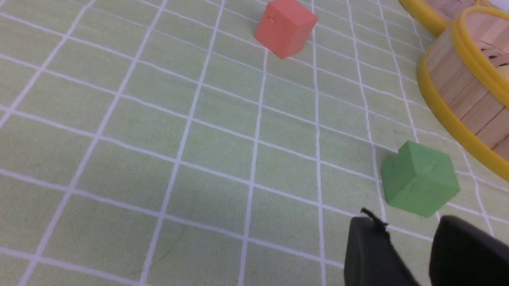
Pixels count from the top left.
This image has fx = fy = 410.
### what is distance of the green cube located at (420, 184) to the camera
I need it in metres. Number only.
0.276

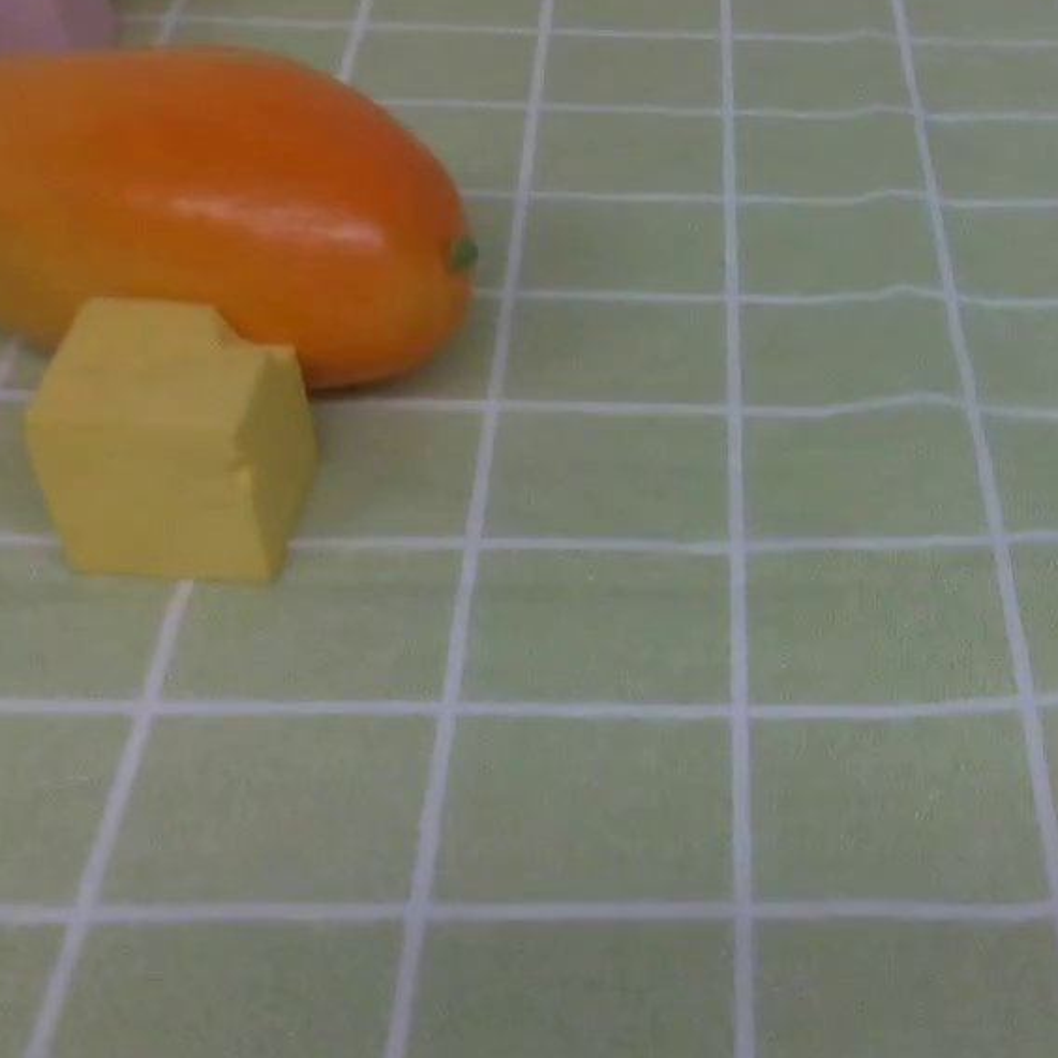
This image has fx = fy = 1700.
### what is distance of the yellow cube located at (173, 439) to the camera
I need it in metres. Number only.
0.283

